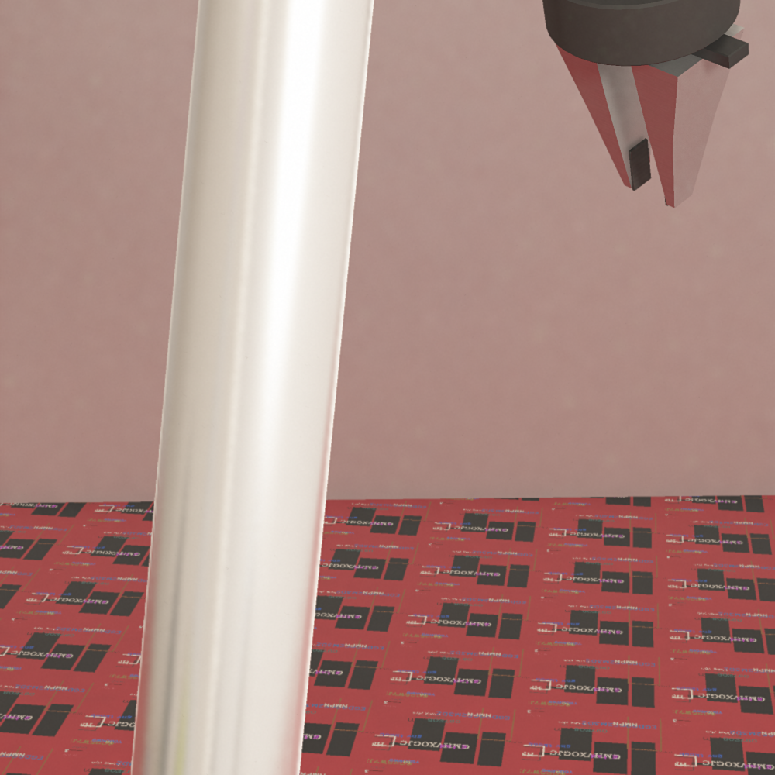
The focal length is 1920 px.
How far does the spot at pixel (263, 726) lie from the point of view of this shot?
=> In this image, the depth of the spot at pixel (263, 726) is roughly 0.47 meters.
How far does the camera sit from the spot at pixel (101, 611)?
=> The camera is separated from the spot at pixel (101, 611) by 3.13 meters.
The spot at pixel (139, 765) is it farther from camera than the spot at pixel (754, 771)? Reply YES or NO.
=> NO
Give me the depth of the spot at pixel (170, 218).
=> The camera sees the spot at pixel (170, 218) at a depth of 3.47 meters.
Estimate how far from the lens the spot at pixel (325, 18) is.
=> The distance from the camera to the spot at pixel (325, 18) is 0.45 meters.
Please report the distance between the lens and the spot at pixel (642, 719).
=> The photo places the spot at pixel (642, 719) at a depth of 2.78 meters.
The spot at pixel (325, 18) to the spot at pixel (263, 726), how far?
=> From the spot at pixel (325, 18) to the spot at pixel (263, 726) it is 0.17 meters.
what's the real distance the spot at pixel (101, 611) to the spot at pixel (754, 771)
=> The distance of the spot at pixel (101, 611) from the spot at pixel (754, 771) is about 1.10 meters.
